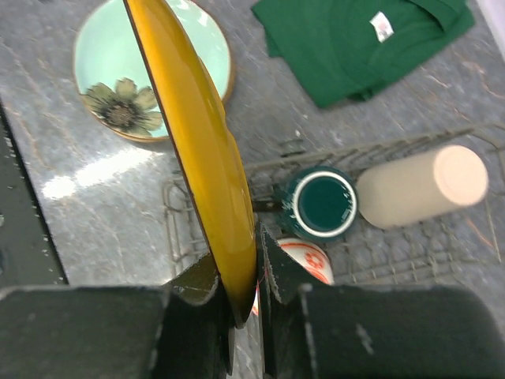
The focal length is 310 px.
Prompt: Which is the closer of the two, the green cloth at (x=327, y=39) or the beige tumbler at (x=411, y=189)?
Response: the beige tumbler

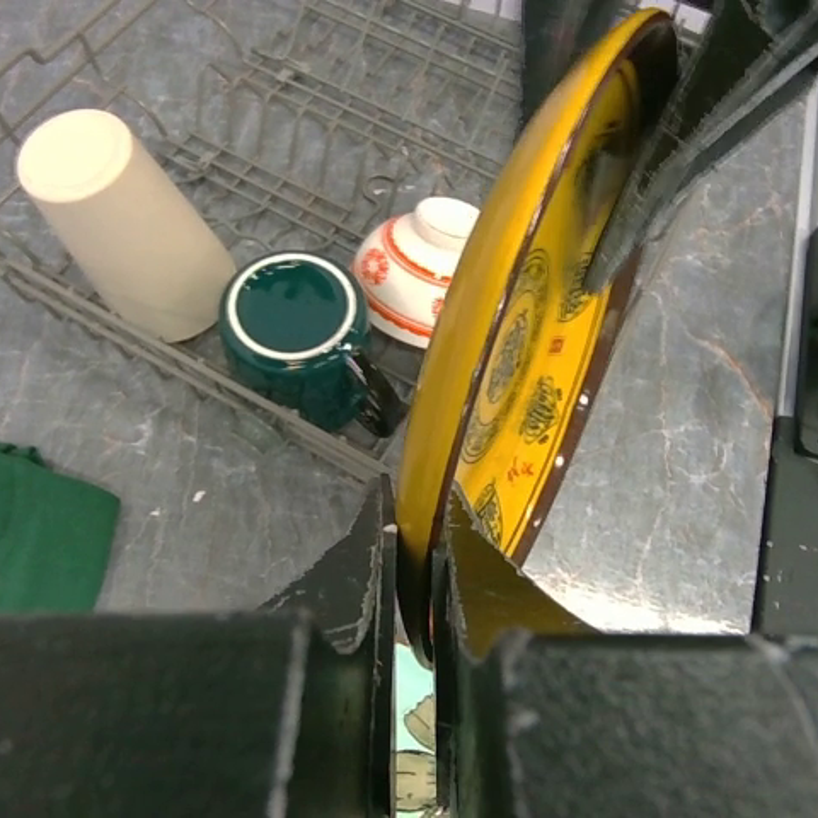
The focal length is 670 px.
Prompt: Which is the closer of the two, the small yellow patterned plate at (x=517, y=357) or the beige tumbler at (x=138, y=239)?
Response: the small yellow patterned plate

